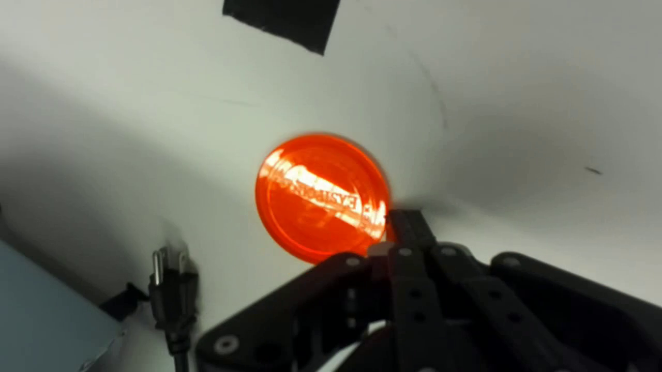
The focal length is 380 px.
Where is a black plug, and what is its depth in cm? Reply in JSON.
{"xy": [173, 282], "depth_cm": 21.1}
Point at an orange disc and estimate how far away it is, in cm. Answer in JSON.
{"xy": [320, 186], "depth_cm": 17.9}
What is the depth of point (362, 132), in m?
0.169
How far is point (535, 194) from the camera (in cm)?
15.6
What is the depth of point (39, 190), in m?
0.245
